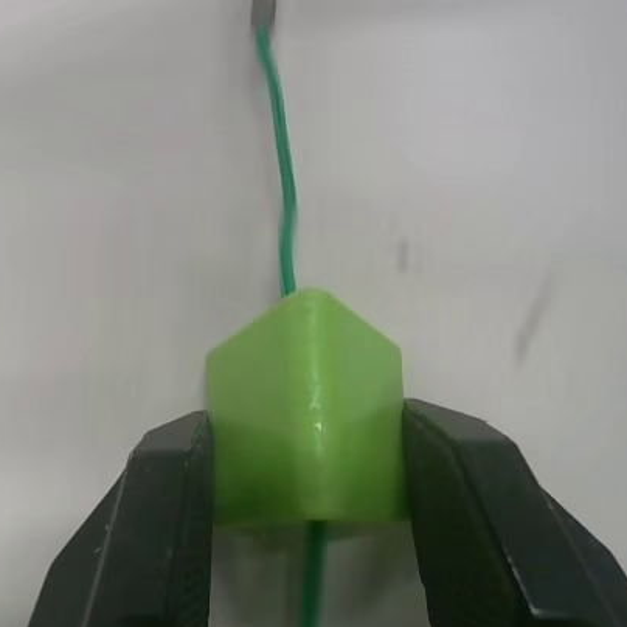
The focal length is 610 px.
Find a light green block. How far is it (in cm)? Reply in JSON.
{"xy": [306, 426], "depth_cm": 8.0}
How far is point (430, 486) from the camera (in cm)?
7.9
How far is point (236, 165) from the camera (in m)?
0.123
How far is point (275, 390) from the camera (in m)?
0.086
